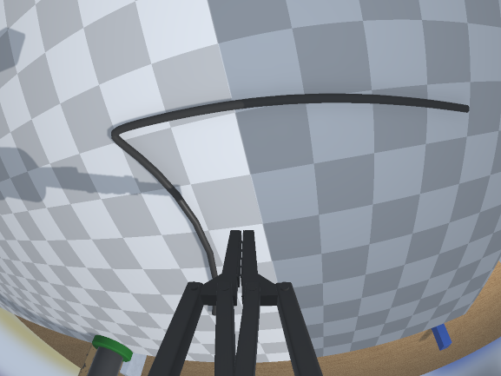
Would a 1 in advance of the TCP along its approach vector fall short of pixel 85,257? yep
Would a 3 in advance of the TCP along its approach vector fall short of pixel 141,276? nope
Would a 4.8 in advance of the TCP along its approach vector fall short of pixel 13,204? nope
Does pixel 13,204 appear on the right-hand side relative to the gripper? nope
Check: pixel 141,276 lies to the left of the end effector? yep
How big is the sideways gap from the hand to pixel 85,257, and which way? 7.6 in left
